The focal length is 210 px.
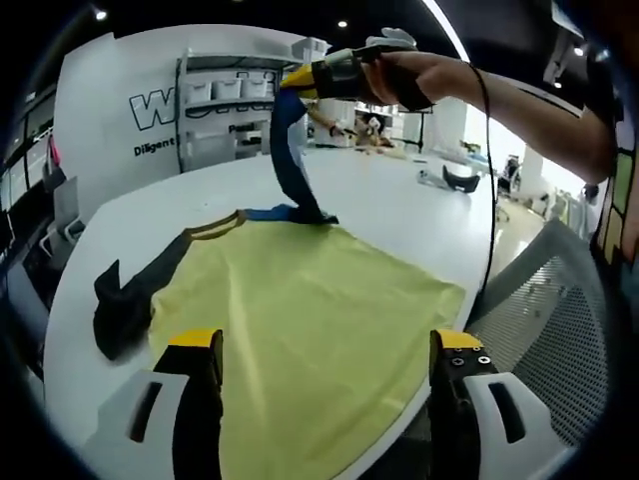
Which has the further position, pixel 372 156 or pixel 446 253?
pixel 372 156

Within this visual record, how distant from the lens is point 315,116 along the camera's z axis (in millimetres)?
1380

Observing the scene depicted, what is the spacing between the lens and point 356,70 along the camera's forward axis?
0.18 metres

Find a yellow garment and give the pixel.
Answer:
(310, 330)

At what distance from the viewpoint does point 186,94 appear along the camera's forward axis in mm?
1344

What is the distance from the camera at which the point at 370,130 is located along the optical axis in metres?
1.61

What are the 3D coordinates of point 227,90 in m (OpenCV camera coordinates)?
(-1.013, -1.534, 1.620)

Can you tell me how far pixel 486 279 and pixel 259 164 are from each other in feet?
3.15

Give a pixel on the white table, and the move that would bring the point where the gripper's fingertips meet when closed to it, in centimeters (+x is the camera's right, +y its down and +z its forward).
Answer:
[389, 205], offset (16.6, -13.5, 38.7)

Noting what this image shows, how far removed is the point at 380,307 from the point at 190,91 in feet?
7.62

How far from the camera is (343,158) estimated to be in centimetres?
108.9

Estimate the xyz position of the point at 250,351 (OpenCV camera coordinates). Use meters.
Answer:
(-0.072, 0.109, 0.175)

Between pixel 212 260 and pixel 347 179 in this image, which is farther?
pixel 347 179

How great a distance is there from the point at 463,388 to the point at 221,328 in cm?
21.9

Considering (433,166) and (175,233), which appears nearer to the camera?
(175,233)

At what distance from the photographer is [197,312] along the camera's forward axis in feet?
0.67

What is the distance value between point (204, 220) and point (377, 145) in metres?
1.69

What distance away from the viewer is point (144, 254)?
29.3 centimetres

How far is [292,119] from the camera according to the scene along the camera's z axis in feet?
0.78
